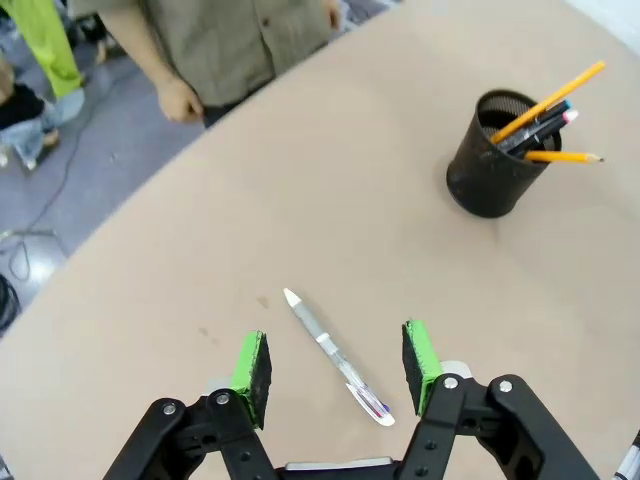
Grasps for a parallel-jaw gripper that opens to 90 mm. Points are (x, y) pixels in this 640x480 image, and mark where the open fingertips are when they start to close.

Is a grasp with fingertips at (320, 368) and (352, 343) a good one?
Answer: Yes

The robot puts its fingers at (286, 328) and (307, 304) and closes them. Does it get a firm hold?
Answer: No

